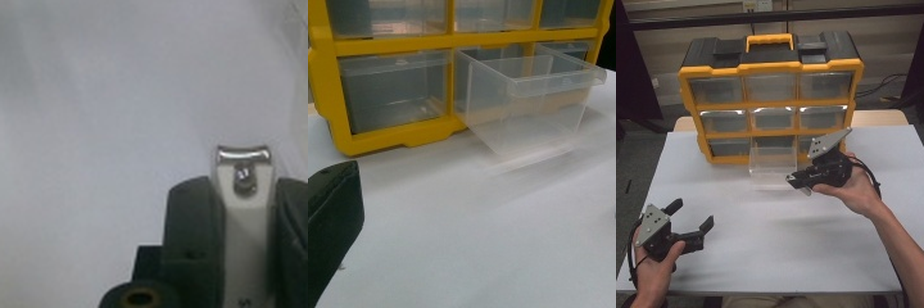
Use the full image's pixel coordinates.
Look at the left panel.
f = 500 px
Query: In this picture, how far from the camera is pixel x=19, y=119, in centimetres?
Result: 30.0
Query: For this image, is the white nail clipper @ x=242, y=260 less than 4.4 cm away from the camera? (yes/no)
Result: No.
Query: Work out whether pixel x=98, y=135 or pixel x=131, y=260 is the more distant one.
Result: pixel x=98, y=135
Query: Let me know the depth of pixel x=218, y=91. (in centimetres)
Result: 30.1
